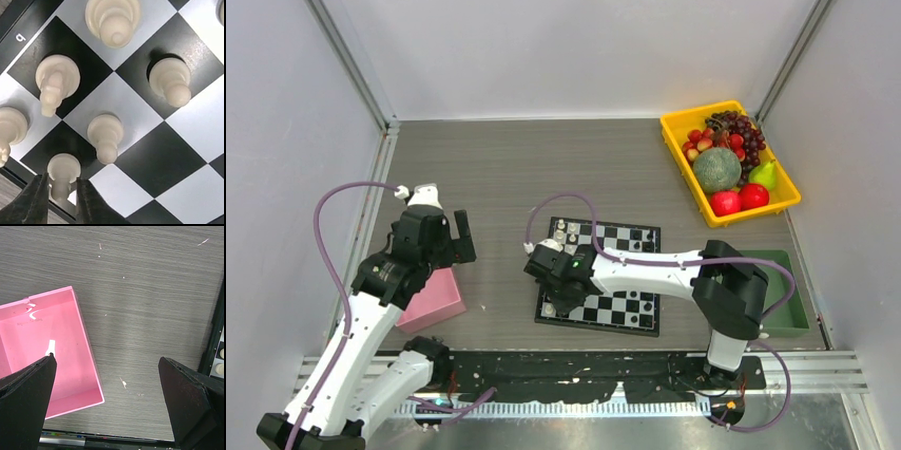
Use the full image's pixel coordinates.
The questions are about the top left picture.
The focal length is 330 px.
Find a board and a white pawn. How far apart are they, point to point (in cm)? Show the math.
Board: pixel (200, 126), depth ≈ 14.2 cm
White pawn: pixel (64, 167), depth ≈ 15.2 cm
Difference across the image ≈ 6.1 cm
Depth difference = 15.2 - 14.2 = 1.0 cm
Straight-line distance = √(difference across the image² + depth difference²) = √(6.1² + 1.0²) = 6.2 cm
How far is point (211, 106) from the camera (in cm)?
13.6
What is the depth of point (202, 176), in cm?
15.6
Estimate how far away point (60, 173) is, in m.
0.152
